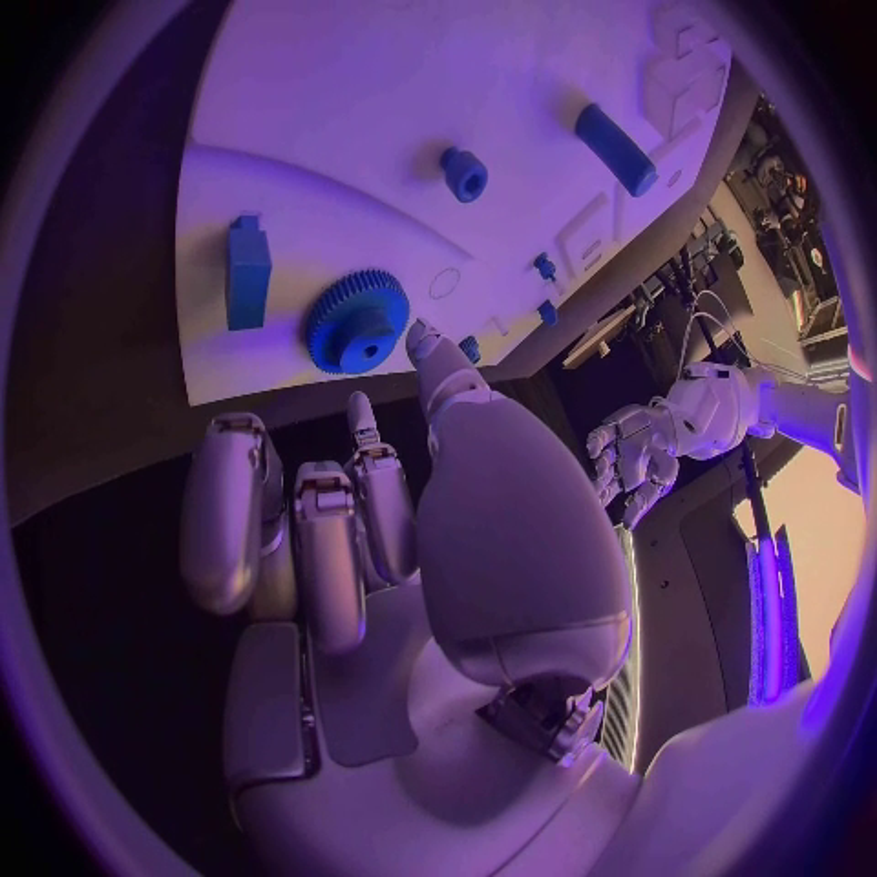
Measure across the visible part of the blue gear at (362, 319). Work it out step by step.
Physical span ≈ 5.6 cm
Edges: (309, 355), (404, 292)
Span in pixels = √((404 − 309)² + (355 − 292)²) = 114 px
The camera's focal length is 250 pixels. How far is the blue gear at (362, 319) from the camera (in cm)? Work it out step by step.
Depth = focal length × physical span ÷ span in pixels = 250 × 5.6 ÷ 114 = 12.3 cm
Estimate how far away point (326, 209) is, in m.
0.072
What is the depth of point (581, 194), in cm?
12.6
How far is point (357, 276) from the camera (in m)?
0.106
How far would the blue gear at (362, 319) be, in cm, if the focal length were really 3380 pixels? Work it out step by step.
Depth = focal length × physical span ÷ span in pixels = 3380 × 5.6 ÷ 114 = 166.0 cm
